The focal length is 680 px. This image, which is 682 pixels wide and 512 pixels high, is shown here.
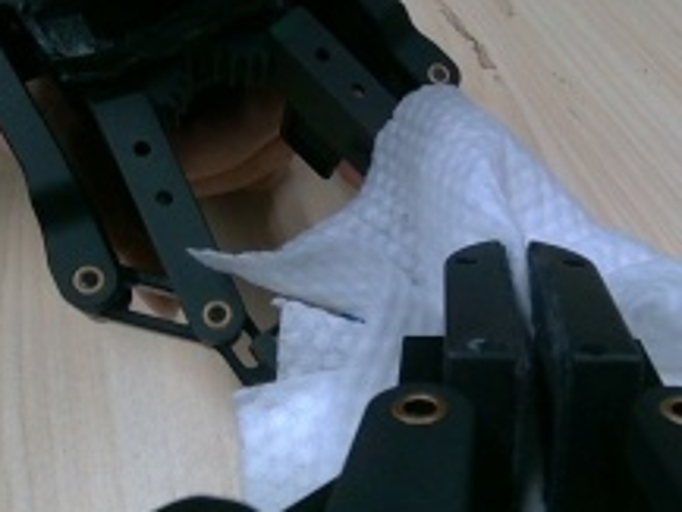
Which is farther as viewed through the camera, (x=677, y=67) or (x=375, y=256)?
(x=677, y=67)

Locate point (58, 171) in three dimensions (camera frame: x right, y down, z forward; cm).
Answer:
(-4.9, -1.5, 12.9)

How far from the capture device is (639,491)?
64 millimetres

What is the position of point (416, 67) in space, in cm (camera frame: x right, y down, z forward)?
(1.7, -4.1, 14.6)

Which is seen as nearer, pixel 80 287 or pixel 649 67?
pixel 80 287

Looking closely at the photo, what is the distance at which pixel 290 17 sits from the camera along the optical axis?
0.143 meters

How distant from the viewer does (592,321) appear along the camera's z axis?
7.5cm

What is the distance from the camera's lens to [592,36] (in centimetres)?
26.8

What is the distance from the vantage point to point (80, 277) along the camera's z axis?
0.129 metres

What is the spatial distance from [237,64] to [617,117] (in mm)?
153

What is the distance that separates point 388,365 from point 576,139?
0.164 metres

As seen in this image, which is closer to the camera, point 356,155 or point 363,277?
point 363,277

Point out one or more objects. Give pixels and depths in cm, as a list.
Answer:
- wipe (473, 186): 10.9 cm

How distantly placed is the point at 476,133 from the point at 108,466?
0.131 metres

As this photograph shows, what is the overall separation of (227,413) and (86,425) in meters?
0.038

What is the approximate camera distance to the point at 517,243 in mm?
101

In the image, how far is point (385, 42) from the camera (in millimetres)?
146

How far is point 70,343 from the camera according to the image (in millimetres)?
210
